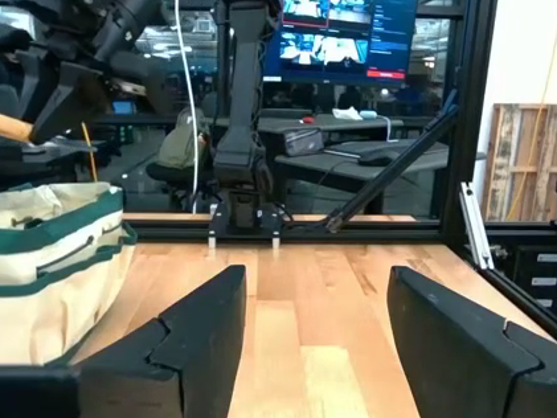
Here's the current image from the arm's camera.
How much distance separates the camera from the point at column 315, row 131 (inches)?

50.6 in

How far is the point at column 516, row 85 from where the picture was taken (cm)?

323.6 cm

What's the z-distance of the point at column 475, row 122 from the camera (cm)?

69.5 cm

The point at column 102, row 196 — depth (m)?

0.450 m

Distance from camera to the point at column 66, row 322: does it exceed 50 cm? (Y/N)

N

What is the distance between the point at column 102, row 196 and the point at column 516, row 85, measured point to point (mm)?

3549 mm

